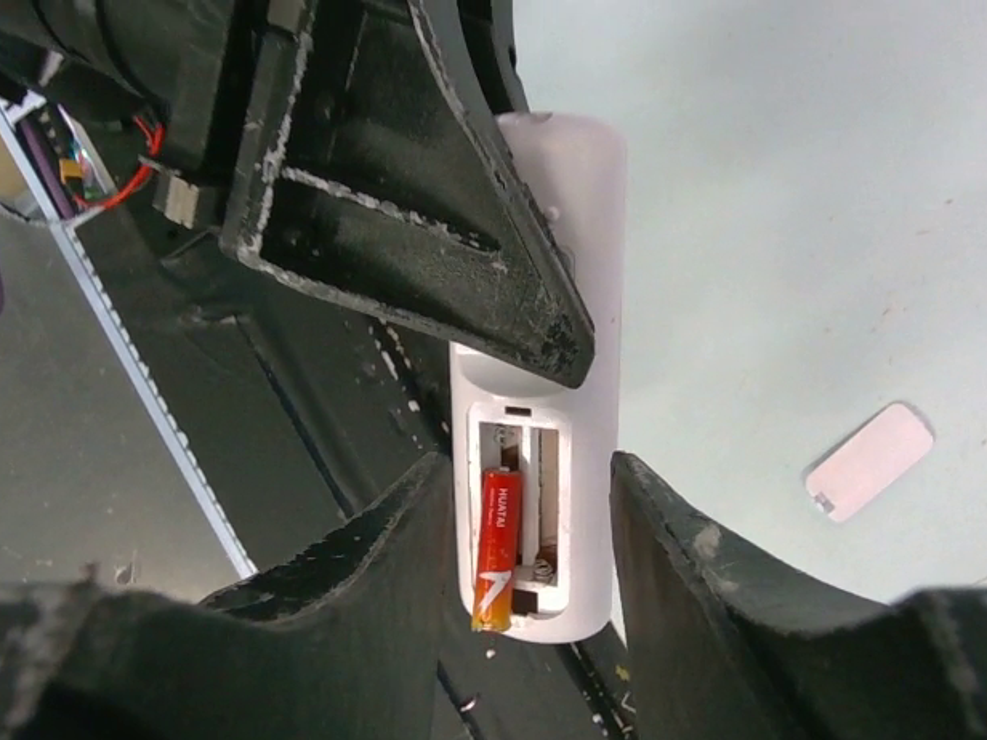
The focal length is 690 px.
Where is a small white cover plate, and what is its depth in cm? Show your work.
Location: (867, 462)
Opposite edges: (817, 505), (920, 419)
Span in the image = sqrt((920 - 817)^2 + (505 - 419)^2) = 134 px
Physical span: about 6.2 cm
Distance from the camera = focal length * physical span / span in the image = 690 * 6.2 / 134 = 31.9 cm
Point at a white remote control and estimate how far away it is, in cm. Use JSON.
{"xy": [572, 241], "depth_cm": 15.7}
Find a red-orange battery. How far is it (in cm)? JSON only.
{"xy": [497, 550], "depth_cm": 18.1}
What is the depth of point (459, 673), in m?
0.343
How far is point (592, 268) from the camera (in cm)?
15.9
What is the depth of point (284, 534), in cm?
35.5
